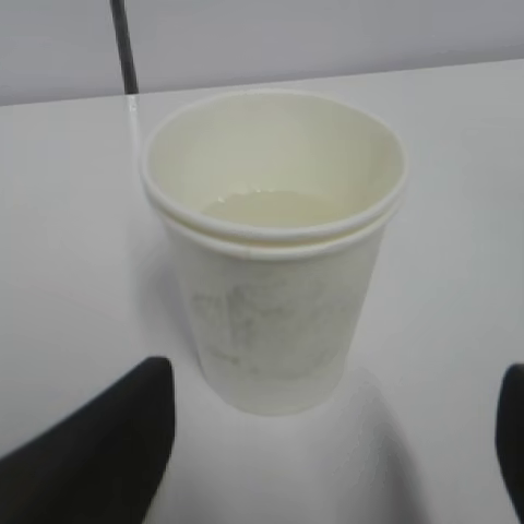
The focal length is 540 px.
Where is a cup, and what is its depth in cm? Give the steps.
Location: (274, 188)
Opposite edges: (248, 91), (339, 378)
Apparent size = sqrt((339 - 248)**2 + (378 - 91)**2) = 301 px
Real size ~ 9.7 cm
Depth = focal length * real size / apparent size = 540 * 9.7 / 301 = 17.4 cm
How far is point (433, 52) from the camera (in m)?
0.435
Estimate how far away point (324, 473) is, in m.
0.158
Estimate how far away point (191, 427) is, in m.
0.167
